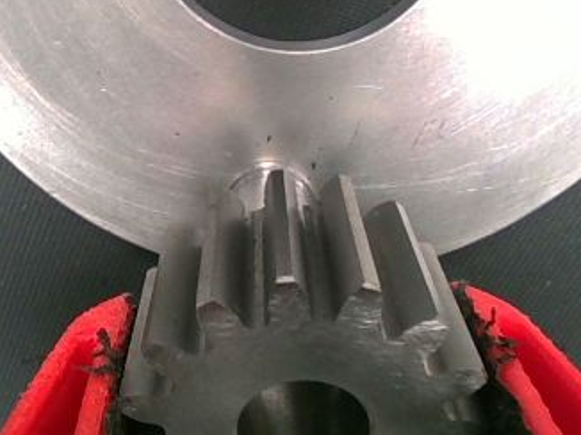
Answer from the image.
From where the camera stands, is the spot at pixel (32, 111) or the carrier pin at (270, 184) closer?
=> the carrier pin at (270, 184)
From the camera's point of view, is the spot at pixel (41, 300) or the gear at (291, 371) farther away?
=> the spot at pixel (41, 300)
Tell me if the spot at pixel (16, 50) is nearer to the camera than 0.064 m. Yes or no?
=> no
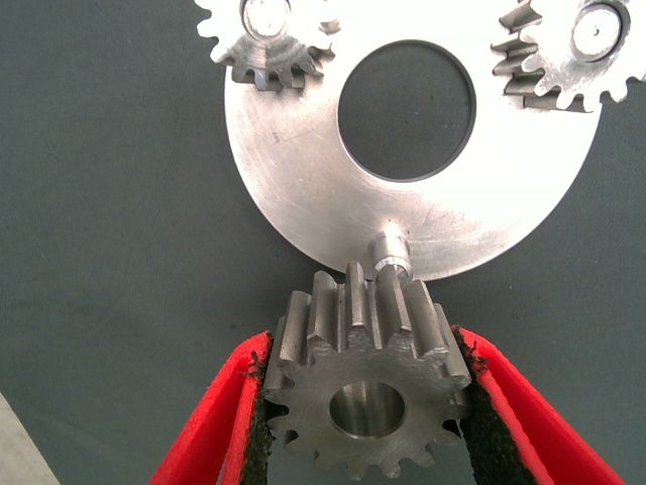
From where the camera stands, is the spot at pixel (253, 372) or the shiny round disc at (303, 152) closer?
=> the spot at pixel (253, 372)
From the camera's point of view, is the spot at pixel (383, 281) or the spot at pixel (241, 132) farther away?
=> the spot at pixel (241, 132)
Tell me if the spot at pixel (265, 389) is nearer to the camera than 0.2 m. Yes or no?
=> yes
